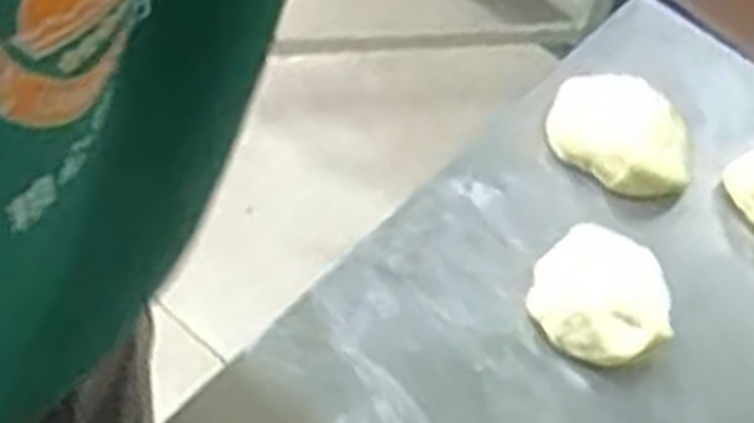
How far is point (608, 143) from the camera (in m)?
0.657
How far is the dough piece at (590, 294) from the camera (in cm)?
61.3
